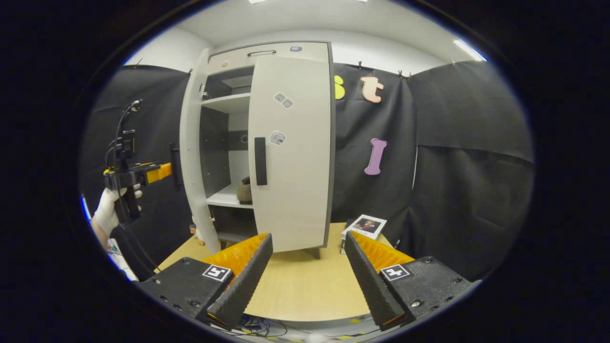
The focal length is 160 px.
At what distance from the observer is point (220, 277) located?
57mm

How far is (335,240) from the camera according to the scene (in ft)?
2.48

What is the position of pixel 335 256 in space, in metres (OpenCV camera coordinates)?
(0.144, 0.439, 0.620)

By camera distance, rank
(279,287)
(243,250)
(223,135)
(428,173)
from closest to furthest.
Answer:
(243,250), (279,287), (223,135), (428,173)

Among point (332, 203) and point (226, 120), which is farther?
point (332, 203)

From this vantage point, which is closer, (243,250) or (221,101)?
(243,250)

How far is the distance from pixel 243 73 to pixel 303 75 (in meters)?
0.28

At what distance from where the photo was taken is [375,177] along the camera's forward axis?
108.1 cm

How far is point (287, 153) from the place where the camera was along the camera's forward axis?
1.543 ft

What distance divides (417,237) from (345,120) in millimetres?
1234

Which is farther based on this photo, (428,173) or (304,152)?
(428,173)

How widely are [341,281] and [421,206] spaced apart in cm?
95.2

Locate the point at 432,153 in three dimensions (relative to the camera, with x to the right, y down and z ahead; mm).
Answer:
(950, -185, 820)

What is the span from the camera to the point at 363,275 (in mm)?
80

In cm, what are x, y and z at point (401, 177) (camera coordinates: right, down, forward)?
(78.9, 2.1, 106.2)

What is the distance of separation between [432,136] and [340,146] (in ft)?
2.47

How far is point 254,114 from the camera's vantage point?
429 millimetres

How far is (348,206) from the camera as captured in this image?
113.3 centimetres

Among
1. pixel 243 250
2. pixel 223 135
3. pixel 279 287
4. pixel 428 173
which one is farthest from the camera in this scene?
pixel 428 173

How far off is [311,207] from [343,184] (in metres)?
0.64

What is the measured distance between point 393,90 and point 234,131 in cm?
126.5

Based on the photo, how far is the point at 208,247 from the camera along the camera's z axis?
1.518 ft

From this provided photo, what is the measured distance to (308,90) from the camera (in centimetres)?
42.8
